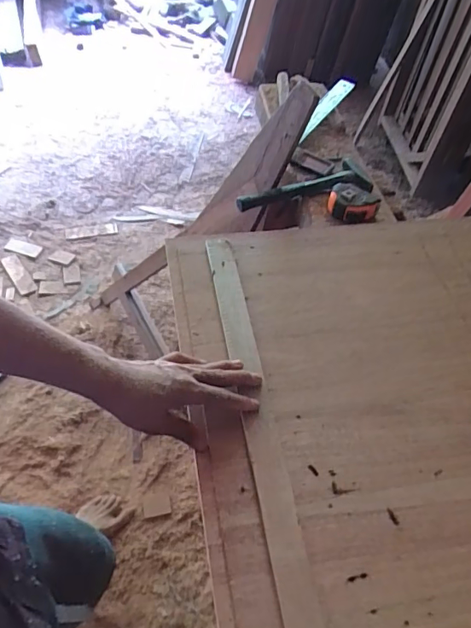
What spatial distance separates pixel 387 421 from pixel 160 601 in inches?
33.15

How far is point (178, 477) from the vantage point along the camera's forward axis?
49.59 inches

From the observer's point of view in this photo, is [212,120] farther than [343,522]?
Yes

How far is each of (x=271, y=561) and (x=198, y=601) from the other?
0.778 m

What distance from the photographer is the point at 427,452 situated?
537mm

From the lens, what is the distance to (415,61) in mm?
1478

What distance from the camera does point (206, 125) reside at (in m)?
1.906

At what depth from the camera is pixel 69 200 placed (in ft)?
5.766

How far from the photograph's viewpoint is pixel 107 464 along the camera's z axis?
4.173 ft

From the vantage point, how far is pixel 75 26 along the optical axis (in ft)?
6.748

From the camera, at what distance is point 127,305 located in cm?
139.4

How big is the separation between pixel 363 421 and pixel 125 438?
91.5 centimetres

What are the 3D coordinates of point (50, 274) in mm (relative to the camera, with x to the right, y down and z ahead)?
(-600, -129, 1570)

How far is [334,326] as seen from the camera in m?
0.633

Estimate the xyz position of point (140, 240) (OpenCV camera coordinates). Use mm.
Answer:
(-331, -257, 1680)

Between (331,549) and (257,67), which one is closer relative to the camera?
(331,549)

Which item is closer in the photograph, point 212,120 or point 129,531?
point 129,531

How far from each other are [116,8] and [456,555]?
241.7 cm

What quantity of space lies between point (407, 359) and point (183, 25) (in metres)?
1.927

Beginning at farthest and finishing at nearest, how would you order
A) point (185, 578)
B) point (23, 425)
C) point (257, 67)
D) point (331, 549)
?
point (257, 67) → point (23, 425) → point (185, 578) → point (331, 549)

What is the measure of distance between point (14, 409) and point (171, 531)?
530 millimetres

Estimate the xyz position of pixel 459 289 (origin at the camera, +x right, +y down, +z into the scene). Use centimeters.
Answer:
(31.5, -3.4, 68.0)

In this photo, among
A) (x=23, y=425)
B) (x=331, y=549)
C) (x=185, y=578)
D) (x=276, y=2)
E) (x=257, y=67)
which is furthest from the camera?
(x=257, y=67)
